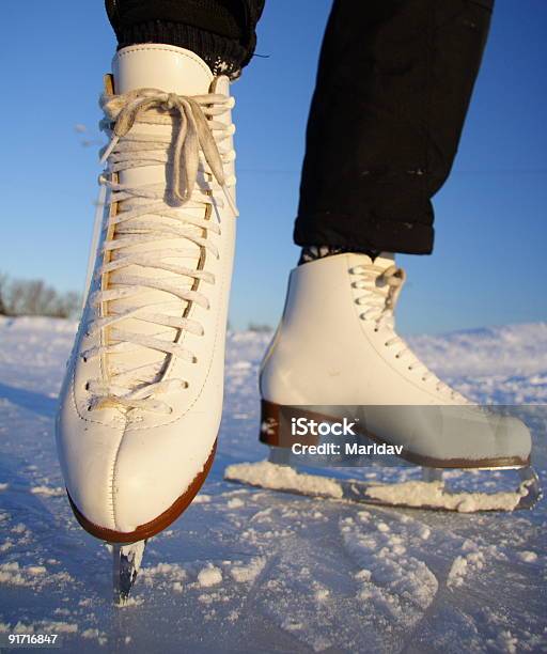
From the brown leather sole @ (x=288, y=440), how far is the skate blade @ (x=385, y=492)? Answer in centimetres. It comes to 8.3 cm.
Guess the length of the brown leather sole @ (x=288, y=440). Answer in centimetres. 21.6 cm or so.
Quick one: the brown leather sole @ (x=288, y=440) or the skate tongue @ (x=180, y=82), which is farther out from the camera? It would be the brown leather sole.
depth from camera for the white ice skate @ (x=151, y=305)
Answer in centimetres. That's 47.6 cm.
